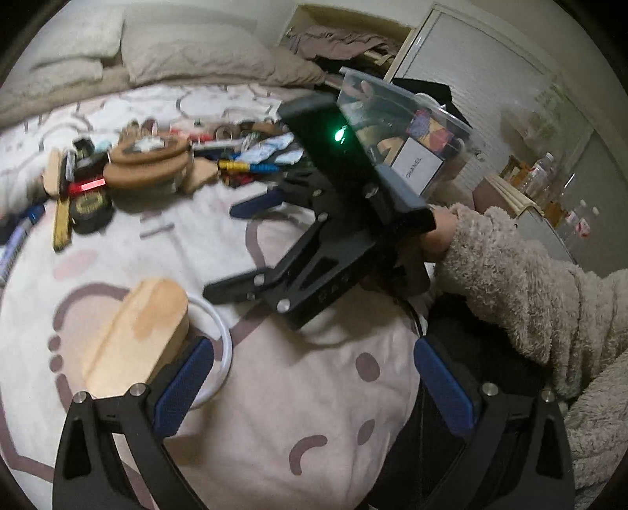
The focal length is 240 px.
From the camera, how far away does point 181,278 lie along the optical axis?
158 millimetres

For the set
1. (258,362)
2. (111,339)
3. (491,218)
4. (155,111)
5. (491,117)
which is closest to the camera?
(111,339)

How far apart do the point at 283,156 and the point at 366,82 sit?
0.349 meters

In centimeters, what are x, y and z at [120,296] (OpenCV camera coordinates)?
(-13.3, 2.0, 12.8)

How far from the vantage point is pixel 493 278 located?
6.67 inches

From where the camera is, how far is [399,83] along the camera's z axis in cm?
39.8

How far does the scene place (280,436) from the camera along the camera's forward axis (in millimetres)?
112

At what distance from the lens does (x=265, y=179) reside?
29.6 centimetres

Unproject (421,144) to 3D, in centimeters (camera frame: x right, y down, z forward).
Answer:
(22.7, -25.5, 41.1)

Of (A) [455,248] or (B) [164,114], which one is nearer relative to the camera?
(A) [455,248]

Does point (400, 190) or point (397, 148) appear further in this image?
point (397, 148)

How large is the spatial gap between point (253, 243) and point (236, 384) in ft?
0.406

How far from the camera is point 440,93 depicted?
1.309 ft

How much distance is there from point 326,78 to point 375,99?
93.7 cm

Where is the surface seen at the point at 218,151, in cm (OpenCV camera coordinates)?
(-12.1, -15.2, 27.0)

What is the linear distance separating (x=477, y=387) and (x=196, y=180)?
288 mm

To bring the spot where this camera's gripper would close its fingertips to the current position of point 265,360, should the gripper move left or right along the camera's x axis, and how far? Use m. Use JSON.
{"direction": "left", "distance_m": 0.028}

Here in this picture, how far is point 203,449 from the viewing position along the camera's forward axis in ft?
0.296

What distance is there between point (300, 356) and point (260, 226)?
13.2cm

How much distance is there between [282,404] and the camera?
0.126 m

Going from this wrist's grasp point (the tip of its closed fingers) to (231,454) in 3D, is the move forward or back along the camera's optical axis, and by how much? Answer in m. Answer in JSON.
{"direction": "back", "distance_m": 0.036}

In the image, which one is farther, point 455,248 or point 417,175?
point 417,175

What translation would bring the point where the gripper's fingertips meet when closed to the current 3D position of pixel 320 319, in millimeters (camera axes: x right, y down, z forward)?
(7, 3, 48)

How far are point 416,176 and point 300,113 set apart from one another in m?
0.442

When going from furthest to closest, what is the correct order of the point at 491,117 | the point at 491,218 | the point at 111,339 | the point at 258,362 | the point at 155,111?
the point at 491,117, the point at 155,111, the point at 491,218, the point at 258,362, the point at 111,339

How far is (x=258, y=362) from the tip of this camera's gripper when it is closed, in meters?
0.041

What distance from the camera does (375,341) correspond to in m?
0.184
